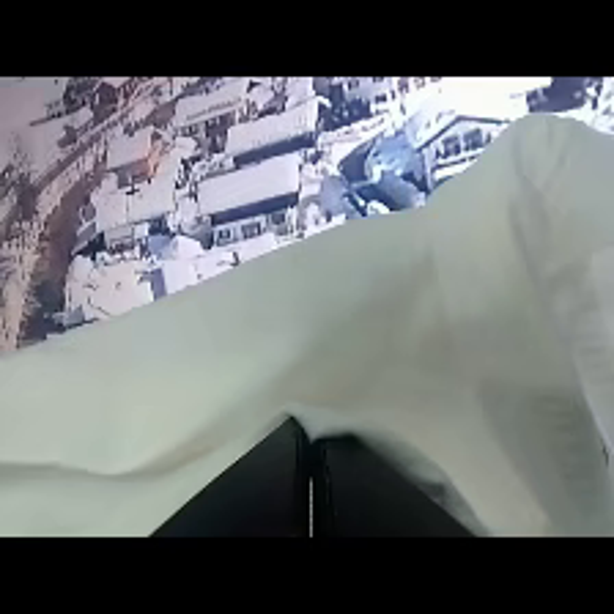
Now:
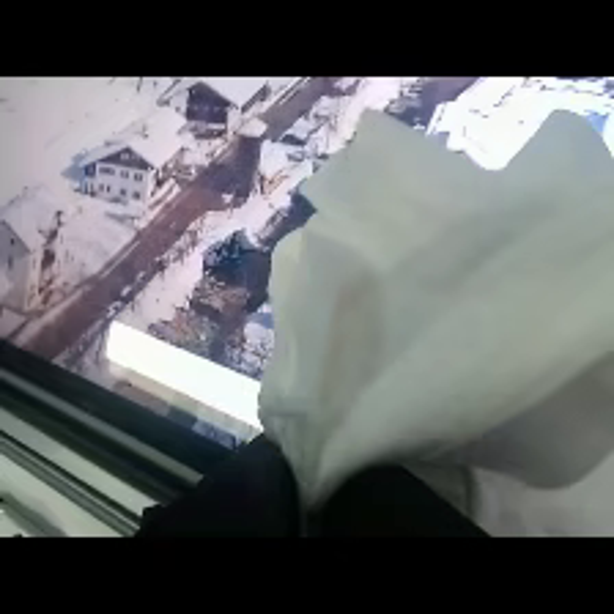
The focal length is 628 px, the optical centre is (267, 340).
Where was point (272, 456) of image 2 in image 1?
on the gripper
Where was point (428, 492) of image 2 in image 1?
on the gripper
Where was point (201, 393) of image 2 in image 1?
out of view
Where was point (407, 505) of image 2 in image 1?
on the gripper
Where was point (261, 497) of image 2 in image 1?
on the gripper
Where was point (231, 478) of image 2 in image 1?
on the gripper
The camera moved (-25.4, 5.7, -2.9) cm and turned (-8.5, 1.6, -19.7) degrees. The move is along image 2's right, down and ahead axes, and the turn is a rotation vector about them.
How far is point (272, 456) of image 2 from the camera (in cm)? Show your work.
Match in image 1: it moves with the camera, so can't triangulate
Depth ≈ 13.3 cm
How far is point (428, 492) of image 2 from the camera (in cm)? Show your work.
Match in image 1: it moves with the camera, so can't triangulate
Depth ≈ 11.6 cm
